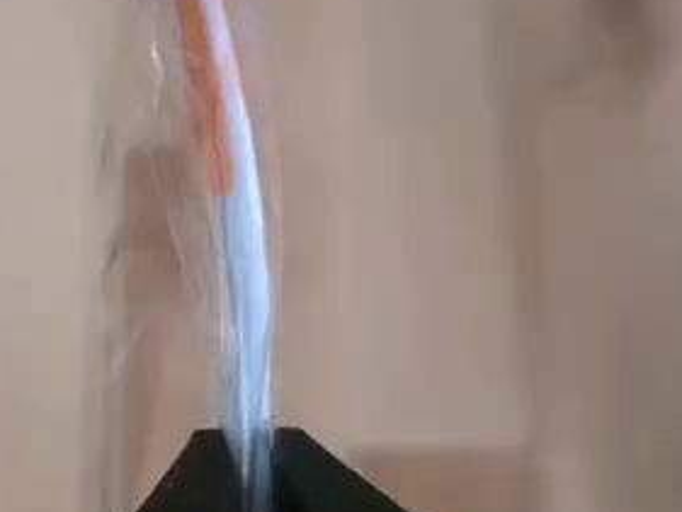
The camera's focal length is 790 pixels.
Prompt: How long would a straight line from the surface at (x=438, y=239) to the surface at (x=523, y=340) be? Answer in a sentence.
Response: Taking depth into account, the surface at (x=438, y=239) and the surface at (x=523, y=340) are 2.6 cm apart.

Prompt: Quick one: depth of the surface at (x=207, y=241)? Answer in a sentence.
Response: The range from the camera to the surface at (x=207, y=241) is 15.6 cm.

Prompt: Estimate the distance that separates the surface at (x=515, y=496) and the surface at (x=207, y=241). Answer in a sentence.
Response: From the surface at (x=515, y=496) to the surface at (x=207, y=241) it is 7.8 cm.

Prompt: How far away does the surface at (x=515, y=496) sit from the point where this was shot? Answer in a sentence.
Response: The camera is separated from the surface at (x=515, y=496) by 15.8 cm.

Prompt: What's the depth to the surface at (x=183, y=183)? Answer in a sentence.
Response: The distance between the camera and the surface at (x=183, y=183) comes out to 15.8 cm.

Prompt: How far is it from the surface at (x=421, y=178) over to the surface at (x=549, y=350)? Answer in a sentence.
Response: The surface at (x=421, y=178) and the surface at (x=549, y=350) are 4.3 cm apart.

